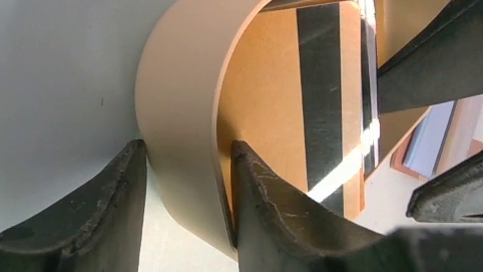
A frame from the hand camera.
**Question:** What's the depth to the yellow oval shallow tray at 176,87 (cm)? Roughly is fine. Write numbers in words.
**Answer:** thirteen centimetres

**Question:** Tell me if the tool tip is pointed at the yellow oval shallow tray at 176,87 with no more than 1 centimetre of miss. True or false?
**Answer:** false

